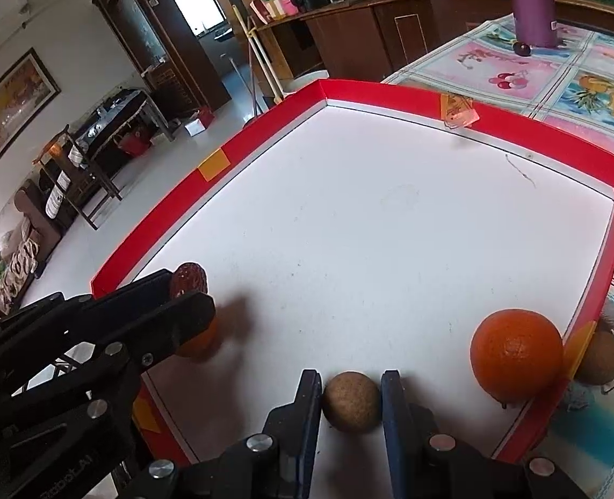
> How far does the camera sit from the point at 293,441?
The point at 293,441 lies at roughly 7.6 centimetres from the camera.
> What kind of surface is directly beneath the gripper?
A white board with a red border
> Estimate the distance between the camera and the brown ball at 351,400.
From where the picture was taken, the brown ball at 351,400 is about 10.3 centimetres away.
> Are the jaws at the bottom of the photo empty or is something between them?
A round brown object is between the jaws.
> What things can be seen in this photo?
There are black gripper arms, orange fruits, round brown objects, a wrinkled dark red item, a white surface with a red edge, a patterned tablecloth, a purple container, a chair and a framed picture.
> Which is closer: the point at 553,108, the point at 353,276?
Out of the point at 553,108 and the point at 353,276, closest to the camera is the point at 353,276.
